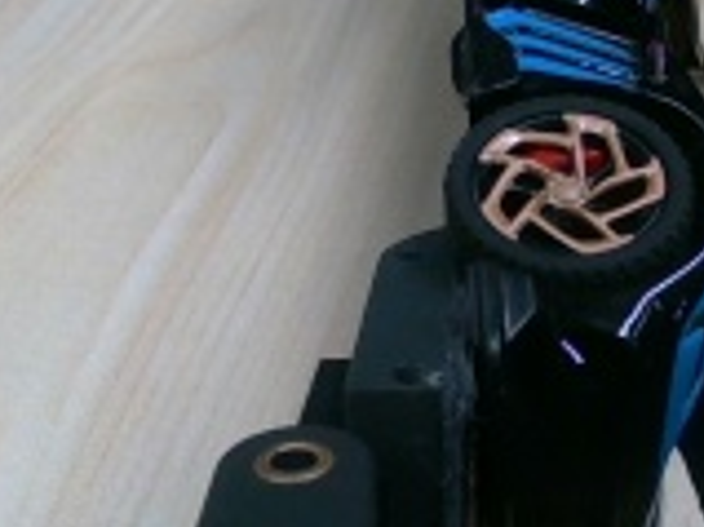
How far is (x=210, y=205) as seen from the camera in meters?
0.17

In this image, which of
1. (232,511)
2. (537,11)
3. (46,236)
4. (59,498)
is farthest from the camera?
(46,236)

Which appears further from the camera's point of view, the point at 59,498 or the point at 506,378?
the point at 59,498

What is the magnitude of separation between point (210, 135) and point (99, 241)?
2.9 cm

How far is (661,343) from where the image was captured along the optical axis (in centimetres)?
6.9

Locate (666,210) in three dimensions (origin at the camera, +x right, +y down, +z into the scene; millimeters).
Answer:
(23, -4, 68)

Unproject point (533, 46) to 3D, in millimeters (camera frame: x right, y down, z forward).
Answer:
(19, -22, 97)

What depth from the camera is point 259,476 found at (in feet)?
0.23

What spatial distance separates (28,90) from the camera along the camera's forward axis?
19.6 centimetres

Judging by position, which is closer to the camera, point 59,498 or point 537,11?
point 537,11

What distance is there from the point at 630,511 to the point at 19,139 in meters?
0.15

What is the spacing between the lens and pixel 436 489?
0.07 meters

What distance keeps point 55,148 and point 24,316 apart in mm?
38

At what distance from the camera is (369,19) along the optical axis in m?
0.20

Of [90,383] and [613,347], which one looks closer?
[613,347]

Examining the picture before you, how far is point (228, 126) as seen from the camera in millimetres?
186

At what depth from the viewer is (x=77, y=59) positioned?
0.658 ft

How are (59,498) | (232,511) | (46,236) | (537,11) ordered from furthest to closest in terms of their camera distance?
(46,236)
(59,498)
(537,11)
(232,511)

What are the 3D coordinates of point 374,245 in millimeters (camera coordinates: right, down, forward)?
(4, -3, 165)

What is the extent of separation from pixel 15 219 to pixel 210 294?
1.55 inches

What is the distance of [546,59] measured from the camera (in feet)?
0.31
